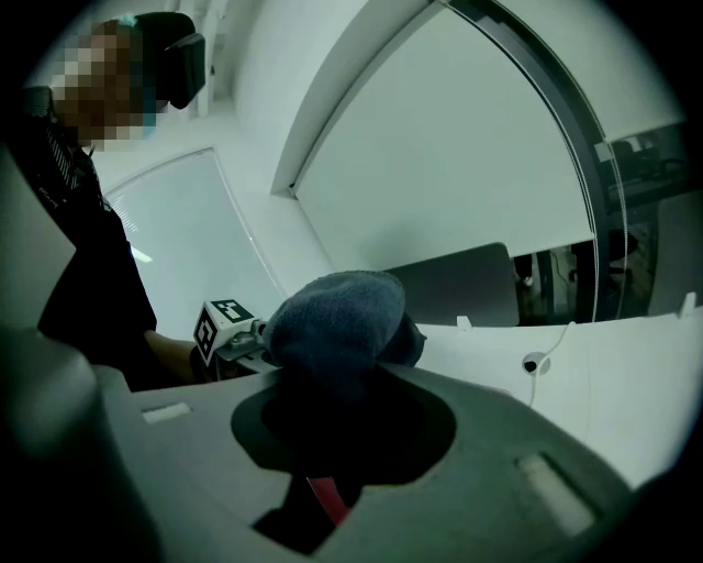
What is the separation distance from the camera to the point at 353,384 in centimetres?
8.4

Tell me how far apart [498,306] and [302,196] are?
3.743 feet

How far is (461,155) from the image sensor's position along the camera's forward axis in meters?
0.362

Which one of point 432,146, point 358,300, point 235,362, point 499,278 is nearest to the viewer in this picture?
point 358,300

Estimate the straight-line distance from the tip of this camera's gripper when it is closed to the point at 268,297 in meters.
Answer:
1.030

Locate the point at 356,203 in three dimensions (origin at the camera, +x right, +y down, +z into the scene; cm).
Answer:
(2.6, -35.0, 73.7)

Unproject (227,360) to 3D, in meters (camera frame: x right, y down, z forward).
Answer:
(-0.146, 0.096, 0.160)

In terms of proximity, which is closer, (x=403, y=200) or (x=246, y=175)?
(x=403, y=200)

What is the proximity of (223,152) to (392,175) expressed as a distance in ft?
4.068

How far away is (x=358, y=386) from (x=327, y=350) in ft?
0.091

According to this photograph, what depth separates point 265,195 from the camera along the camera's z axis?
1006mm

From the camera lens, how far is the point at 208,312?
0.578ft

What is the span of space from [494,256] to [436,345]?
0.309 meters

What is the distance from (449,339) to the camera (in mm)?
450

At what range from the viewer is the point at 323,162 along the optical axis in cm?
73.9

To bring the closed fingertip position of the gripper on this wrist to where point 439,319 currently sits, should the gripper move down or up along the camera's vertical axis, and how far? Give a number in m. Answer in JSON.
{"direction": "down", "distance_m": 0.080}

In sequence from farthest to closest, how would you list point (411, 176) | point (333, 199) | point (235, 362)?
point (333, 199) → point (411, 176) → point (235, 362)

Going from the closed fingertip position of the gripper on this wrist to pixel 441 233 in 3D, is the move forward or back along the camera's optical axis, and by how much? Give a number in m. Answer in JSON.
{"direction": "forward", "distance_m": 0.425}

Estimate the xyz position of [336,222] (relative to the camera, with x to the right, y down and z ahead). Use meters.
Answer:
(-0.079, -0.314, 0.900)

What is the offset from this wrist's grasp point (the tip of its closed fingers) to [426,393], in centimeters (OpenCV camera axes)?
(3.9, -0.6, -4.9)

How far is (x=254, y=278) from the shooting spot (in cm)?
96.1

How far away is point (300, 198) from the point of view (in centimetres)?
103.6

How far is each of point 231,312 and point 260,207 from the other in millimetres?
1040

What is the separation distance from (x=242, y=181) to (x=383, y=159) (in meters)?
0.975

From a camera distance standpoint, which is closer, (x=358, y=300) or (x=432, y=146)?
(x=358, y=300)

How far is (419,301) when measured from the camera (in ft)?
1.752

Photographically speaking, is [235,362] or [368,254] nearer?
[235,362]
